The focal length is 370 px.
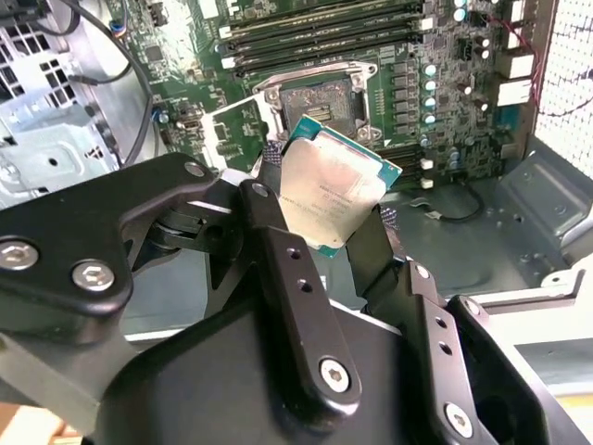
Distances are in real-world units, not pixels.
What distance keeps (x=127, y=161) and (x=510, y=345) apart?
0.885 feet

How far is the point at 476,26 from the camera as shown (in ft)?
0.888

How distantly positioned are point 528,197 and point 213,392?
0.280m

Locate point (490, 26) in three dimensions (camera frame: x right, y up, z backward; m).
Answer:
(0.146, 0.145, -0.271)

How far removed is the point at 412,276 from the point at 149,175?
81 mm

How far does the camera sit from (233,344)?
6.5 cm

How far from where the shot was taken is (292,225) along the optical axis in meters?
0.156

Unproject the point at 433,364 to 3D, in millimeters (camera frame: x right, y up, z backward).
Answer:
(29, -30, -76)

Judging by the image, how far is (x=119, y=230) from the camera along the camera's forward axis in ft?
0.237

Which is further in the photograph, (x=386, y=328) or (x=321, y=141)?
(x=321, y=141)

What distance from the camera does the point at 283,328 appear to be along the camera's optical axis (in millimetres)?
68

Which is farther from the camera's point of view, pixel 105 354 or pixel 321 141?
pixel 321 141

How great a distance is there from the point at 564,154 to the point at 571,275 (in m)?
0.086

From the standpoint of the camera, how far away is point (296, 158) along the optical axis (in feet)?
0.456

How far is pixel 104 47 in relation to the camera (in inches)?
11.90

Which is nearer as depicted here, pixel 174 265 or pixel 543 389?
pixel 543 389

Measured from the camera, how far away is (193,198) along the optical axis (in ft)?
0.325

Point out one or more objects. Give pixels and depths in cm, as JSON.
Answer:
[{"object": "cpu", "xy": [334, 190], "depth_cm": 14.6}]
